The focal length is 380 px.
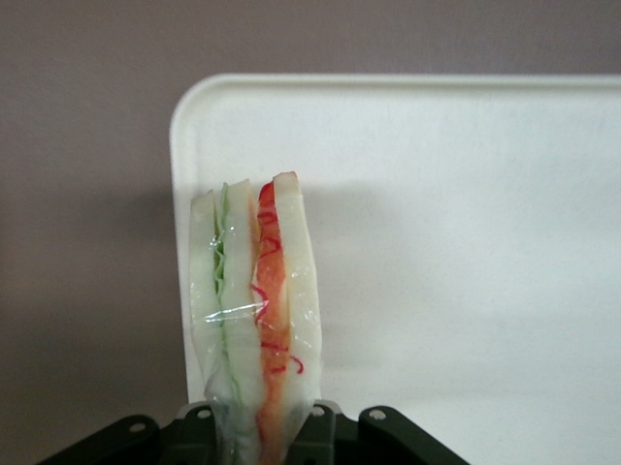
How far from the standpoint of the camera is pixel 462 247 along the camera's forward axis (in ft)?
0.718

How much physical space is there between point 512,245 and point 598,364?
97 mm

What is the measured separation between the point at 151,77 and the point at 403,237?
0.170 m

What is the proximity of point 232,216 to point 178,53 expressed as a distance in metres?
0.127

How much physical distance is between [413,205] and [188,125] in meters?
0.135

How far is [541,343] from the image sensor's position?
0.230 m

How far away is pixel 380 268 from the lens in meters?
0.224

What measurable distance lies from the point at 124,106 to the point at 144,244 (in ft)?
0.269

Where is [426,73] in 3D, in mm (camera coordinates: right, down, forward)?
(61, -88, 201)

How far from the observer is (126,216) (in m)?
0.229

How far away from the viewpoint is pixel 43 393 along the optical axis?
26.0 centimetres

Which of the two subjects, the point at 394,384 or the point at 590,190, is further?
the point at 394,384

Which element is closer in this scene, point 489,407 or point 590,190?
point 590,190

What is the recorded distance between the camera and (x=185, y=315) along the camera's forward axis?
0.789 ft

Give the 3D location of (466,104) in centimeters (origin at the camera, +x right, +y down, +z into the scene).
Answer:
(8.3, -7.2, 20.2)

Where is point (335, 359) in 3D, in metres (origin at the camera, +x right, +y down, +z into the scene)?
(0.014, 0.078, 0.238)

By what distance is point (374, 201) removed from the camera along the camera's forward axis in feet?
0.706

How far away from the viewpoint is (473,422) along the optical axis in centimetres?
24.4

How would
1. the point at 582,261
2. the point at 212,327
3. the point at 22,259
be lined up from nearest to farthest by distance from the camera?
the point at 212,327, the point at 582,261, the point at 22,259

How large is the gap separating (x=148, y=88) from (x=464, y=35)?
0.175 m

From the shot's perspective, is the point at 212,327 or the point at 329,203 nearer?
the point at 212,327

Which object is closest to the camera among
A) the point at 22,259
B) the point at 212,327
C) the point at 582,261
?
the point at 212,327

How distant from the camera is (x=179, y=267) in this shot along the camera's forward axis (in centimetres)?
23.4
